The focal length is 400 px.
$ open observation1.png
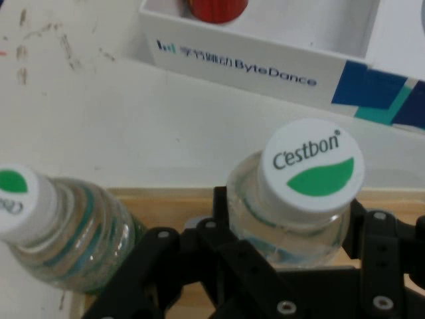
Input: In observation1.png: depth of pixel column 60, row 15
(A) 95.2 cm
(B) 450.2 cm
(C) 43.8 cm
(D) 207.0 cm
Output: C
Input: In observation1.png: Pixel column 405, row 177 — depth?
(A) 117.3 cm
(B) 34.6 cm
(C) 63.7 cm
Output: B
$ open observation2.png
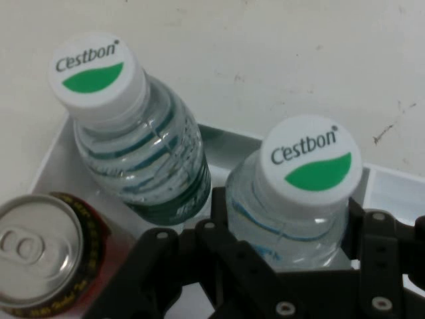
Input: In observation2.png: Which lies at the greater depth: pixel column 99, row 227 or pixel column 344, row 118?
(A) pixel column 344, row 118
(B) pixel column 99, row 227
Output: A
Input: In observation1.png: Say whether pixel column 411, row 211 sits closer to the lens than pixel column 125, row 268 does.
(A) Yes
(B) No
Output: B
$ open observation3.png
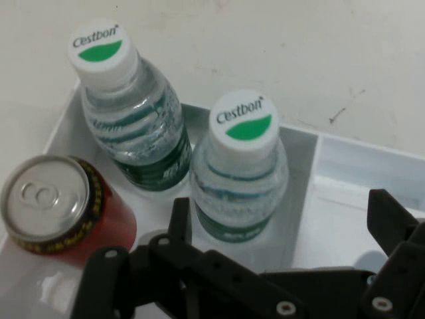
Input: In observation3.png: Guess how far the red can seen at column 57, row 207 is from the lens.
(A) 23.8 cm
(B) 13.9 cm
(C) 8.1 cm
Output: A
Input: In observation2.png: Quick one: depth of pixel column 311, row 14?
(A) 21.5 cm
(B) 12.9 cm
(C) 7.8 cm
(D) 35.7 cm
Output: D
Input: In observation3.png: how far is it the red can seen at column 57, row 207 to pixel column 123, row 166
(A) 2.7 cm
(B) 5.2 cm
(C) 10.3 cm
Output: B
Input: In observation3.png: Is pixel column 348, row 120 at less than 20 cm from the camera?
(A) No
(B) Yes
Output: A
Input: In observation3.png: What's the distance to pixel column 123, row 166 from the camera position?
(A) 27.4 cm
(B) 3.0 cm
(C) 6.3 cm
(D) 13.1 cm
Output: A
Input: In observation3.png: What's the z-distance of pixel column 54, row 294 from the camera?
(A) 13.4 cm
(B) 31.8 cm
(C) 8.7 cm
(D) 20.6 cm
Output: B
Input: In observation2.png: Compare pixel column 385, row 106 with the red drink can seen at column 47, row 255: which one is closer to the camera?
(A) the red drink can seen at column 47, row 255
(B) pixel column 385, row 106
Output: A
